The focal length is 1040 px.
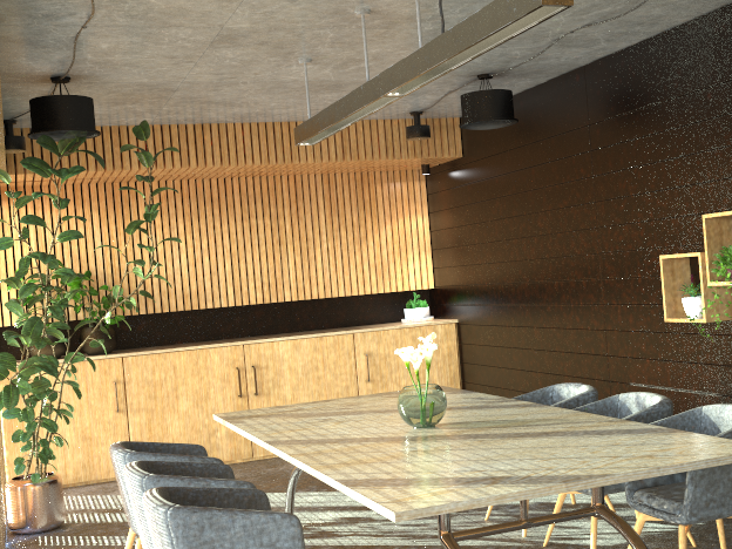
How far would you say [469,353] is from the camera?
1158 centimetres

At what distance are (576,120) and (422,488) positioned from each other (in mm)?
5380

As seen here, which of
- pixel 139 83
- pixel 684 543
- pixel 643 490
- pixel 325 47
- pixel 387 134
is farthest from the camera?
pixel 387 134

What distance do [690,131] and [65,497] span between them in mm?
6553

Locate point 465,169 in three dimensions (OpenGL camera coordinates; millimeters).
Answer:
(1084, 1145, -11321)

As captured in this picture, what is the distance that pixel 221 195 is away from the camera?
11.6 m

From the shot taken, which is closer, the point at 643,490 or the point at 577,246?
the point at 643,490

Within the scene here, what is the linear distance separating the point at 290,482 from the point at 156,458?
1.49m

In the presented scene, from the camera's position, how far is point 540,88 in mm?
9580

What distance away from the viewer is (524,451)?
5036 millimetres

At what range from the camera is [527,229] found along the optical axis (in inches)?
395

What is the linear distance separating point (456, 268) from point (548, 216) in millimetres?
2278

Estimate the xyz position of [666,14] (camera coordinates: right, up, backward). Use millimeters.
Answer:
(2102, 1816, -7181)

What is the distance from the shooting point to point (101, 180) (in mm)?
10906

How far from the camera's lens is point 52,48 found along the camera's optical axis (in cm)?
694

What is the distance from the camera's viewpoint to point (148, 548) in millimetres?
5445

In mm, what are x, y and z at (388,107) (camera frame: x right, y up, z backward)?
(230, 1651, -10304)

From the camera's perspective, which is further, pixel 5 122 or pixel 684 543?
pixel 5 122

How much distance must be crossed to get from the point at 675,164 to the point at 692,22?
1.04 metres

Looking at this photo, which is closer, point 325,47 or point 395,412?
point 395,412

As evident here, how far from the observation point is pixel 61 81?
785 cm

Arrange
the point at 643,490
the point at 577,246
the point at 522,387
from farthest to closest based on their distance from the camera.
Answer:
the point at 522,387, the point at 577,246, the point at 643,490

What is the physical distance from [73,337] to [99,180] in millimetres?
1713
